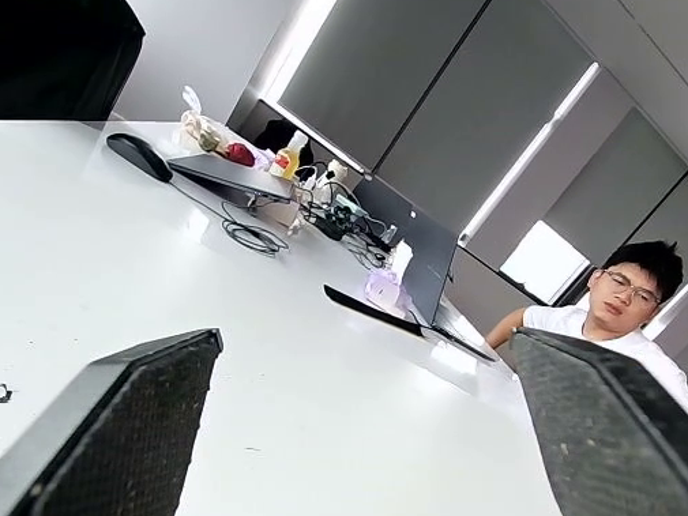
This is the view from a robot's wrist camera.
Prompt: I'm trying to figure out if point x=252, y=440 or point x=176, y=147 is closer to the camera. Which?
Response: Point x=252, y=440

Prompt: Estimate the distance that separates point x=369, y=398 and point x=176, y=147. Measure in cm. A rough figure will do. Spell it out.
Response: Eighty centimetres

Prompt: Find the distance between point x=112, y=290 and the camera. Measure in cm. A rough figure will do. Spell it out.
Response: Thirty-five centimetres

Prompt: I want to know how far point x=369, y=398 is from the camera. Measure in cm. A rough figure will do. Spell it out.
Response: Forty-six centimetres

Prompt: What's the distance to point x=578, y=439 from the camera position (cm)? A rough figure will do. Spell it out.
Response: Seven centimetres

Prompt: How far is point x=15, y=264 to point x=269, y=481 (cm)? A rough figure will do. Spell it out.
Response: Twenty-four centimetres

